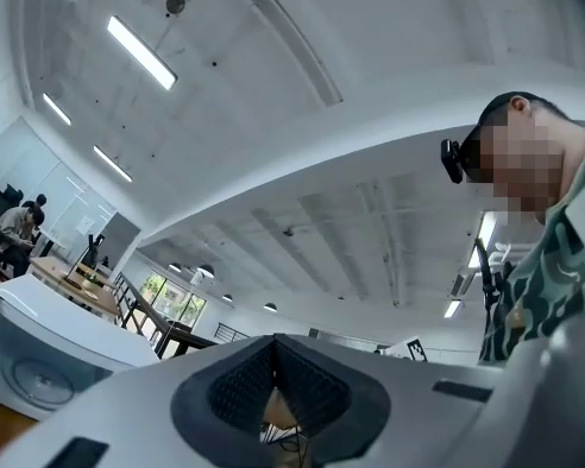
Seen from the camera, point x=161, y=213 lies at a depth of four hundred fifty-one centimetres.
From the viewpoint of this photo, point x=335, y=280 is five hundred eighty-three centimetres away.
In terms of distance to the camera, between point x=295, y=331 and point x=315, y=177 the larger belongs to point x=295, y=331.
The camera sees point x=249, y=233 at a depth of four hundred seventy-two centimetres.
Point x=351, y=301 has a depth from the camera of six hundred nine centimetres.
